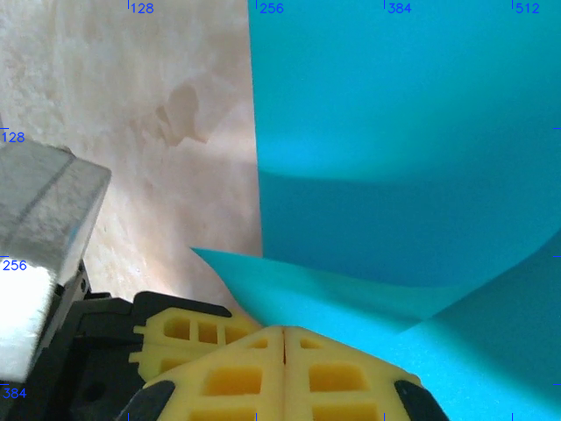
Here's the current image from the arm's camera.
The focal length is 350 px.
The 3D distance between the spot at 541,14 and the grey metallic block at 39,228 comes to 11 cm.
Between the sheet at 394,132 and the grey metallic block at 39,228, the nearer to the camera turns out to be the grey metallic block.
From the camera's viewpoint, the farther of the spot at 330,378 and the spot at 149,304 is the spot at 149,304.
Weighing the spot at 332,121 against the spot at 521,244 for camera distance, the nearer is the spot at 521,244.
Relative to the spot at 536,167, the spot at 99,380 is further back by 3 cm.
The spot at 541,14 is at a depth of 7 cm.
